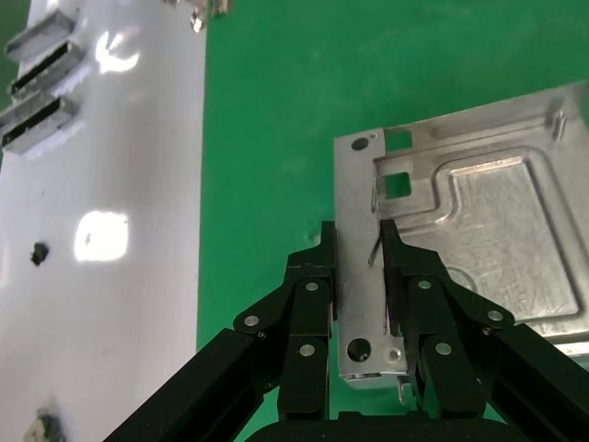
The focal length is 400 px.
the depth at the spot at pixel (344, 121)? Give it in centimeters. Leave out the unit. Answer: 24.3
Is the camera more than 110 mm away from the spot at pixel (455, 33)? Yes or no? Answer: yes
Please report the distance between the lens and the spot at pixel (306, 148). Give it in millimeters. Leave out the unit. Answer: 250
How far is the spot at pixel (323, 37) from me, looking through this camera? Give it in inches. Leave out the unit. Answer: 10.5
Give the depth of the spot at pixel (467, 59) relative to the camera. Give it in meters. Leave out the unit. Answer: 0.217
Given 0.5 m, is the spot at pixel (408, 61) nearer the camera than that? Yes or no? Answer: yes
